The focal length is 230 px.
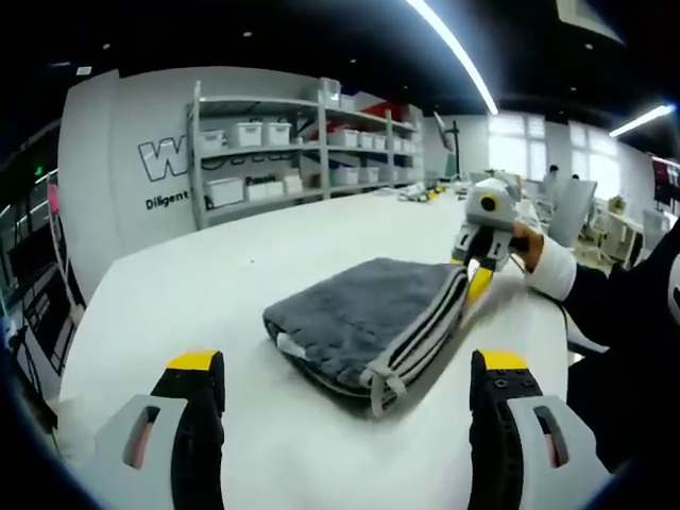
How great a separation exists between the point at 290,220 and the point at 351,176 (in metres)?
2.743

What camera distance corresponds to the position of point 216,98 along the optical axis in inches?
59.50

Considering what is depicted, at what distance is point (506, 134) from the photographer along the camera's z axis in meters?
4.063

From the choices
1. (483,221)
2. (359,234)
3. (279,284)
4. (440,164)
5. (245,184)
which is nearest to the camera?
(483,221)

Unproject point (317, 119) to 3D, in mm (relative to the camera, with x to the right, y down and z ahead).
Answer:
(-408, -2035, 2943)

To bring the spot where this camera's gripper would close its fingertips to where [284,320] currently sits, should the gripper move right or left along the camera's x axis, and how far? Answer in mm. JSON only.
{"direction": "left", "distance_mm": 56}

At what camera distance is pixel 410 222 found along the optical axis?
0.754m

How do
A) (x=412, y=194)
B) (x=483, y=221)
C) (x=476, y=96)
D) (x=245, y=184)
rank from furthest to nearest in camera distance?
(x=476, y=96) → (x=245, y=184) → (x=412, y=194) → (x=483, y=221)

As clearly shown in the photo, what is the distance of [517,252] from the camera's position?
11.26 inches

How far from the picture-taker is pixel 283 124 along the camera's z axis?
208.6cm

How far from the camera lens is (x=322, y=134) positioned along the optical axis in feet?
8.189

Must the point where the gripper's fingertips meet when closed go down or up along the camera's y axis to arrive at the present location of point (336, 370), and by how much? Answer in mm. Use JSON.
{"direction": "down", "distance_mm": 32}

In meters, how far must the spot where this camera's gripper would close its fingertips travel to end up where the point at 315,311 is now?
0.090

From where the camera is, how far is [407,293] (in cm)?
21.1

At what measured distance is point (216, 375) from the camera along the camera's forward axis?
0.272 feet

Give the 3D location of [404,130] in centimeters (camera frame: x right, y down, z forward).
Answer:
(128.3, -266.3, 417.5)

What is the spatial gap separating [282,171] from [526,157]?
5.636 metres

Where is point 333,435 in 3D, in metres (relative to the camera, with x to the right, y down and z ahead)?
(-0.009, 0.145, 0.138)

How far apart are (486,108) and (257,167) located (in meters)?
5.642

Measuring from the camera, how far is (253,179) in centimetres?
261.8

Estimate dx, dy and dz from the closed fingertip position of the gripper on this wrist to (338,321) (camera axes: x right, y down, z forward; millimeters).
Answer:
(-3, 8, 67)

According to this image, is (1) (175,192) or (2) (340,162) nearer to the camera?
(1) (175,192)

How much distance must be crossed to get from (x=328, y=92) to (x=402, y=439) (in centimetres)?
329.6

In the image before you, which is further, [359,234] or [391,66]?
[391,66]

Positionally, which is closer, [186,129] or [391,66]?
[186,129]

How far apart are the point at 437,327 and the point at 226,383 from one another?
219 millimetres

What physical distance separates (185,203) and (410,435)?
107.31 inches
